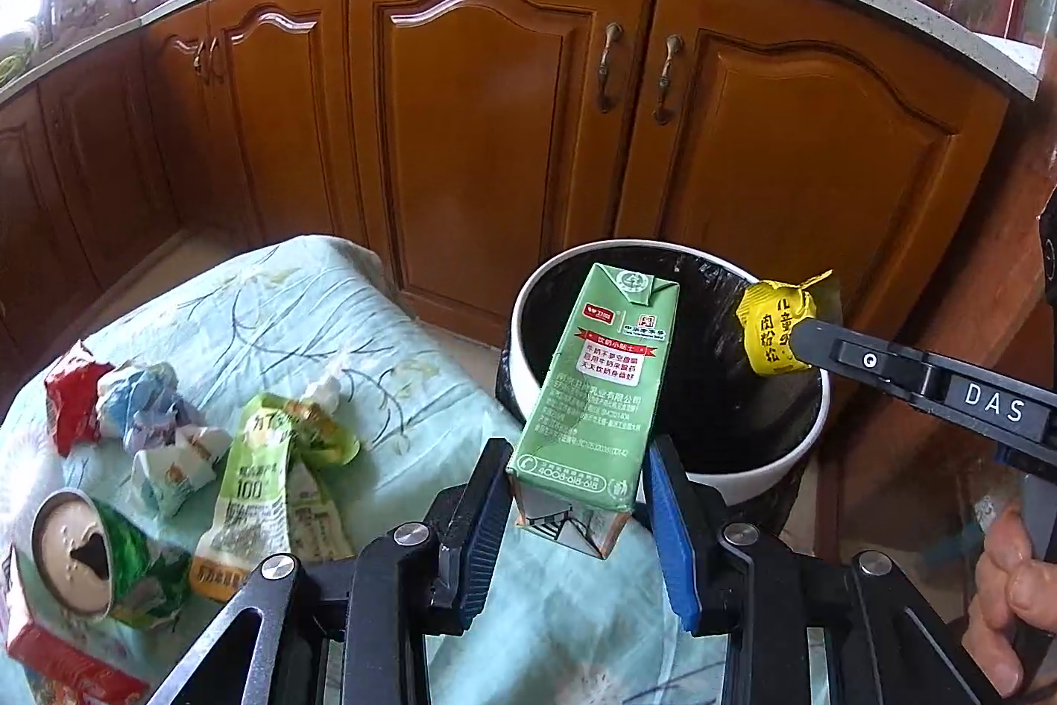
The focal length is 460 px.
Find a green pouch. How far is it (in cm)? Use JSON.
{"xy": [254, 499], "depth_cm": 15.8}
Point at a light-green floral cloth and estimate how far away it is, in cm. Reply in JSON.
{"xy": [418, 350], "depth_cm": 26.9}
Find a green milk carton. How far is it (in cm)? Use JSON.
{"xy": [597, 395], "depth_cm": 12.3}
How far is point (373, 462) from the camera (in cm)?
21.1
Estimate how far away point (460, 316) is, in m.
0.84
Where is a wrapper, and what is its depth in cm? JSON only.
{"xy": [772, 327], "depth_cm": 19.7}
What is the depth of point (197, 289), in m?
0.29
